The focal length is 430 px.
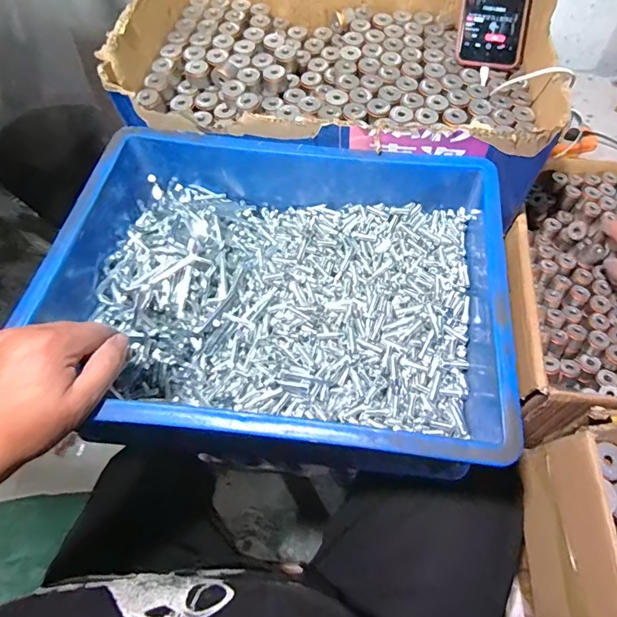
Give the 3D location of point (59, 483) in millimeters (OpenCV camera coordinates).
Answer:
(-705, 495, 1429)

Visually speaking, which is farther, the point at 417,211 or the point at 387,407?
the point at 417,211

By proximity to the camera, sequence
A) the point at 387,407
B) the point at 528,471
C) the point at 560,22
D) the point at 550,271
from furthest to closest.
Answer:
the point at 560,22 → the point at 550,271 → the point at 528,471 → the point at 387,407

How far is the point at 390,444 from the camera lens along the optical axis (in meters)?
0.31

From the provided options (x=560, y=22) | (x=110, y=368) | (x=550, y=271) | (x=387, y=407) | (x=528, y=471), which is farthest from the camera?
(x=560, y=22)

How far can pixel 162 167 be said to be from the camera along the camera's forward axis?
499 millimetres

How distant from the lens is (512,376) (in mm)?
321

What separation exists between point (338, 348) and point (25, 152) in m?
0.38

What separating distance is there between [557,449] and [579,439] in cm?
3.4

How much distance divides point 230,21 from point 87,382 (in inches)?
19.31

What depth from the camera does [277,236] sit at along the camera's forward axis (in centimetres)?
50.3

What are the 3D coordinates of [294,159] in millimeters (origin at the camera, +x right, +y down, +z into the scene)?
(-12, -159, 451)

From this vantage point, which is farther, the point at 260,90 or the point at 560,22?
the point at 560,22

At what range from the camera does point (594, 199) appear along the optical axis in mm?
531

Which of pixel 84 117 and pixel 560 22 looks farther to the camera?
pixel 560 22

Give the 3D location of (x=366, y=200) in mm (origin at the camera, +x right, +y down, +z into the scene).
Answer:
(68, -125, 482)

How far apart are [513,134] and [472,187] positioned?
0.07m

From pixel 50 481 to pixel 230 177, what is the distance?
4.256 ft

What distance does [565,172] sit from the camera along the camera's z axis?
1.840 ft

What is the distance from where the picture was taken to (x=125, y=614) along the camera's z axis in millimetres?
278

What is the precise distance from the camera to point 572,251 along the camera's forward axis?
1.740ft

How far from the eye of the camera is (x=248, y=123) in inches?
17.14

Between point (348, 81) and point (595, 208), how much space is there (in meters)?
0.37
